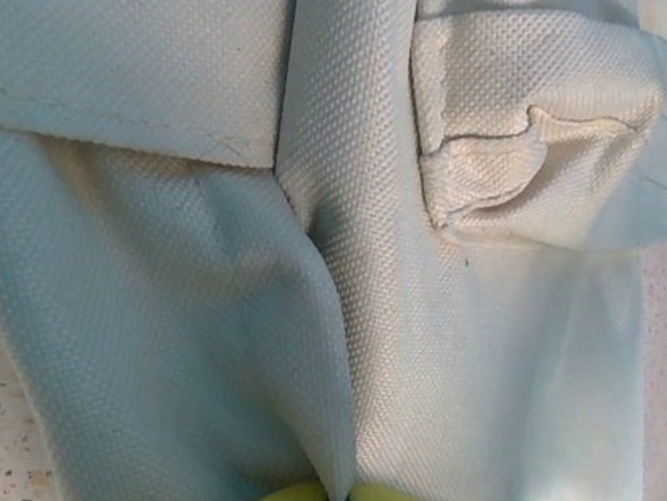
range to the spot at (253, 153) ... 3.8 inches
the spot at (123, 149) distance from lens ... 3.5 inches
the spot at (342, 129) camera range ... 3.6 inches
